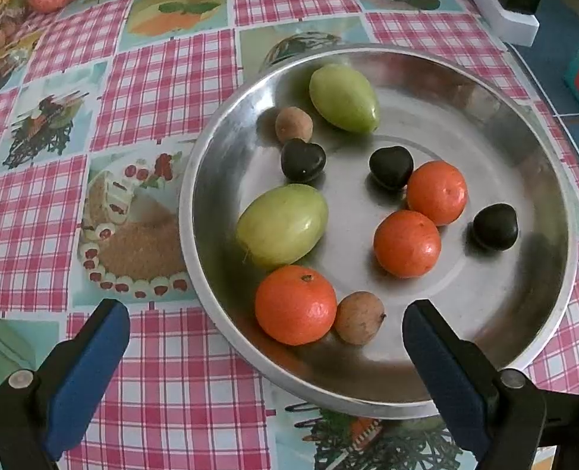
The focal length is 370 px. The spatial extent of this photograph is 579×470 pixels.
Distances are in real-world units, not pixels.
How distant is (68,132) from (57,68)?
0.350 feet

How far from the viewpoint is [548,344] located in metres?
0.167

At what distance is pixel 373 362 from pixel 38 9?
550mm

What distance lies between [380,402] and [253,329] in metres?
0.067

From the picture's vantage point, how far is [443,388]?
0.082 m

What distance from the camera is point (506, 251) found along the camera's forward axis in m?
0.191

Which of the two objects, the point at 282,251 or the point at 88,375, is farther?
the point at 282,251

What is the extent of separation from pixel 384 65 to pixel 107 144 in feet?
0.689

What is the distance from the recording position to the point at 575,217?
0.541ft

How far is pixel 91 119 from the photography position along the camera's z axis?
25.5 cm

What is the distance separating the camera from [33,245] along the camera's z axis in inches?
8.34

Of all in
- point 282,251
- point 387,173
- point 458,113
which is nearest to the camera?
point 282,251

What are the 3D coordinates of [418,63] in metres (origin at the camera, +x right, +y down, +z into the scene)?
(0.092, -0.116, 0.221)

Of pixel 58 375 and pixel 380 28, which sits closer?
pixel 58 375

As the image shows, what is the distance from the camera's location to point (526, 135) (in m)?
0.194

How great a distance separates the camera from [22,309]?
19.3 cm

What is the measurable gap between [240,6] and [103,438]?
1.203 ft

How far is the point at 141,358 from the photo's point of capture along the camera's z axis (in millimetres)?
181

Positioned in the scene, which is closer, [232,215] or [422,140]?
[232,215]

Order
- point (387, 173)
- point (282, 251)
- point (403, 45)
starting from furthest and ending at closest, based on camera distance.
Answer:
point (403, 45), point (387, 173), point (282, 251)

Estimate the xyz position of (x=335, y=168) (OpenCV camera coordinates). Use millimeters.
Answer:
(29, -41, 223)

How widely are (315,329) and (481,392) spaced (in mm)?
99

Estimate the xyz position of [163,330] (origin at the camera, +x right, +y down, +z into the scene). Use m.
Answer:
(-0.068, 0.054, 0.188)
